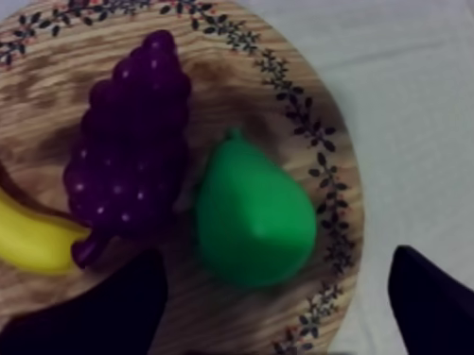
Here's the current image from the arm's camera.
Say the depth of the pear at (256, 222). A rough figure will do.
16 cm
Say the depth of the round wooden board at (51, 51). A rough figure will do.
18 cm
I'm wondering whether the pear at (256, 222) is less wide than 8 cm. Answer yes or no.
Yes
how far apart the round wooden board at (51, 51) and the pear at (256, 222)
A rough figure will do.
17 cm
